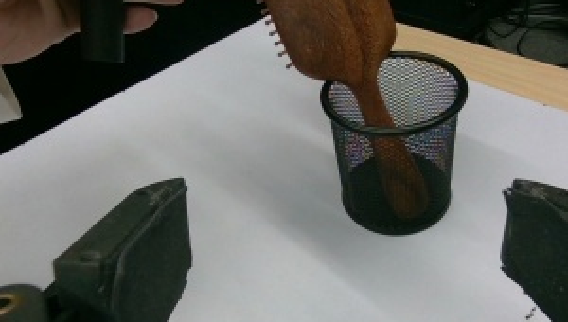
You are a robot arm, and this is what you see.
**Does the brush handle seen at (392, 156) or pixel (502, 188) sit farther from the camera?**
Pixel (502, 188).

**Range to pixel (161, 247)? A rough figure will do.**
8 cm.

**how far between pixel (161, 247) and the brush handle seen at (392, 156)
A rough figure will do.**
18 cm.

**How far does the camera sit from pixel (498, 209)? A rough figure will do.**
29 cm.

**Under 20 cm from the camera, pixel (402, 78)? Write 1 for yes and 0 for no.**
0

